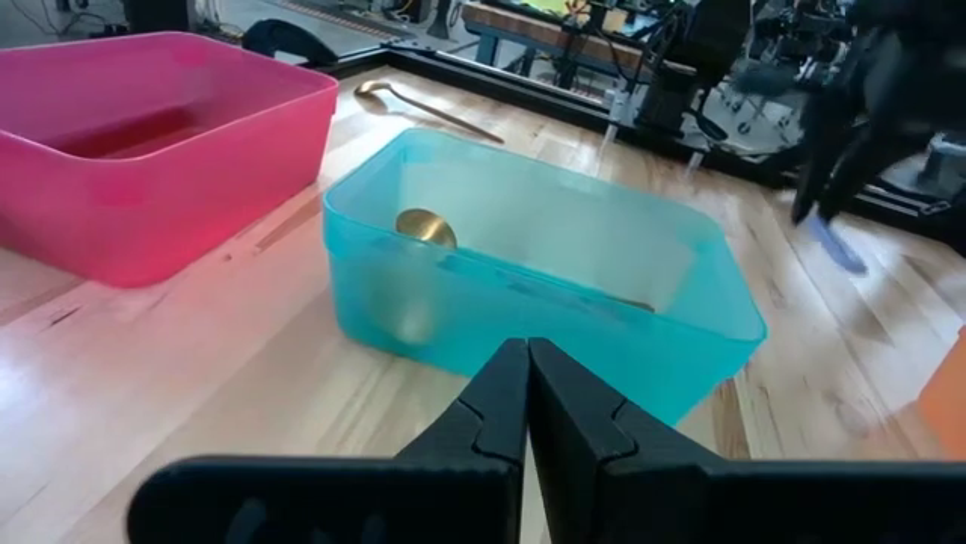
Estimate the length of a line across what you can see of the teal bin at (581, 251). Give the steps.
True size ≈ 17.2 cm
Edge pixels: (324, 215), (758, 344)
Size in the image = √((758 − 324)² + (344 − 215)²) = 453 px
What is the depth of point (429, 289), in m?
0.198
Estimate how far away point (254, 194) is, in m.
0.280
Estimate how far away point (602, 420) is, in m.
0.068
